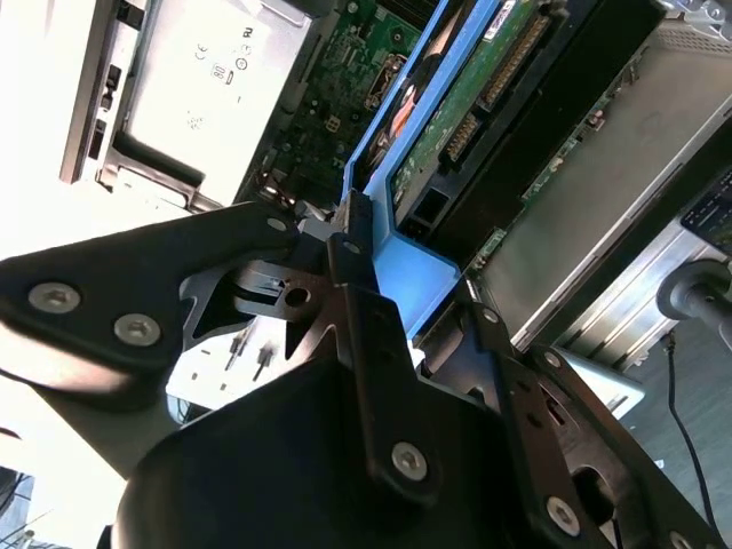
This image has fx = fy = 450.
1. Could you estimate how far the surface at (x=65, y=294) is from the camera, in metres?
0.067 m or so.
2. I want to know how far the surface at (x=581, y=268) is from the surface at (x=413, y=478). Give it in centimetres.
Best guess: 29.6 cm.
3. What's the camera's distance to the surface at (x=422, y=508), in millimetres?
About 61 mm.
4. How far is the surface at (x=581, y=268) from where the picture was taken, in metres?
0.317 m from the camera.
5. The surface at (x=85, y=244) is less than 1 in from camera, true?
no
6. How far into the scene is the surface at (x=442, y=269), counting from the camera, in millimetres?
It's 129 mm away.
